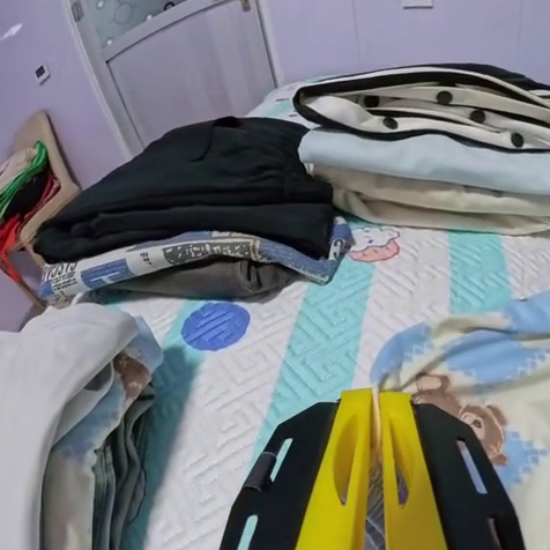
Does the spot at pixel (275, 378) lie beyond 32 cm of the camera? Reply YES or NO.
YES.

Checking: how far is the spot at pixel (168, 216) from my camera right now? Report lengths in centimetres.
55.1 cm.

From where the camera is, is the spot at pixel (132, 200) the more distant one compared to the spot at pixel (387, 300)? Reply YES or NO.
YES.

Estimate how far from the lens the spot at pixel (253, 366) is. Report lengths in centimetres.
About 43.4 cm from the camera.

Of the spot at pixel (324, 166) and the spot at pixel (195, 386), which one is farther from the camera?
The spot at pixel (324, 166) is more distant.

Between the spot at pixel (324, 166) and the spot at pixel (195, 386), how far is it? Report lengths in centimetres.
The distance is about 40.0 cm.

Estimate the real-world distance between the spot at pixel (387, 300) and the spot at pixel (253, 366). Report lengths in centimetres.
That's roughly 21.4 cm.

